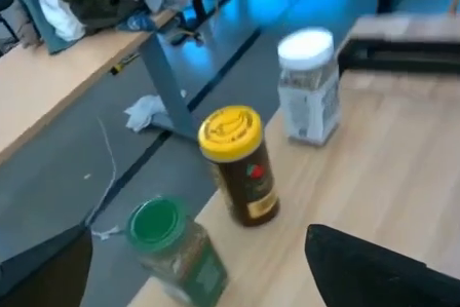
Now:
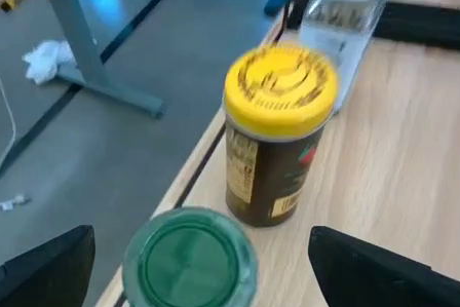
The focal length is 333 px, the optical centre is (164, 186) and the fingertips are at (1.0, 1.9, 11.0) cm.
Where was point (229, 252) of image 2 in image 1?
[178, 216]
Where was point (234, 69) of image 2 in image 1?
[203, 124]
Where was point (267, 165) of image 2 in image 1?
[230, 180]
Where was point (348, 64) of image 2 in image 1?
[315, 110]
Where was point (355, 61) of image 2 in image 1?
[319, 107]
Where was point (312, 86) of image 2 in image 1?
[243, 129]
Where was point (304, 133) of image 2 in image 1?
[242, 157]
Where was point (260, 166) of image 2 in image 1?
[226, 181]
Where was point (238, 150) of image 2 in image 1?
[213, 170]
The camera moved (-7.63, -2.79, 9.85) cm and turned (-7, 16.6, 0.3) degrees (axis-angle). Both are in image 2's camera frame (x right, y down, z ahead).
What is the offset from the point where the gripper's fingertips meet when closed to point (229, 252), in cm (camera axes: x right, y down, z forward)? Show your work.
Match in image 1: (178, 216)
Lens distortion: small
Without the rotation = (178, 216) rotated by (7, -16.6, -0.3) degrees = (80, 175)
Parallax in x = 80 - 229 = -149 px
Pixels from centre = 80 - 164 = -84 px
Depth = (focal length × move right - pixels from centre × move ahead) / parallax = (333 × (-7.63) - (-84) × 9.85) / (-149) = (-2540.79 - (-827.4)) / (-149) = -1713.39 / (-149) = 11.5 cm
Right of the camera = (x - centre x) × depth / focal length = (229 - 164) × 11.5 / 333 = 2.2 cm
Down from the camera = (y - centre y) × depth / focal length = (252 - 186) × 11.5 / 333 = 2.3 cm
Offset = (right, down, depth) - fingertips = (2.2, 2.3, 11.5) - (1.0, 1.9, 11.0) = (1.2, 0.4, 0.5) cm
Would closing now pinch that exact spot? yes
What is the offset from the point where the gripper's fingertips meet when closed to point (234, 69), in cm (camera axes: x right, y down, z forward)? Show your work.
Match in image 1: (203, 124)
Lens distortion: small
Without the rotation = (203, 124) rotated by (7, -16.6, -0.3) degrees = (105, 80)
Parallax in x = 105 - 234 = -129 px
Pixels from centre = 105 - 164 = -59 px
Depth = (focal length × move right - pixels from centre × move ahead) / parallax = (333 × (-7.63) - (-59) × 9.85) / (-129) = (-2540.79 - (-581.15)) / (-129) = -1959.64 / (-129) = 15.2 cm
Right of the camera = (x - centre x) × depth / focal length = (234 - 164) × 15.2 / 333 = 3.2 cm
Down from the camera = (y - centre y) × depth / focal length = (69 - 186) × 15.2 / 333 = -5.3 cm
Offset = (right, down, depth) - fingertips = (3.2, -5.3, 15.2) - (1.0, 1.9, 11.0) = (2.2, -7.2, 4.2) cm
Would closing now pinch that exact spot? no
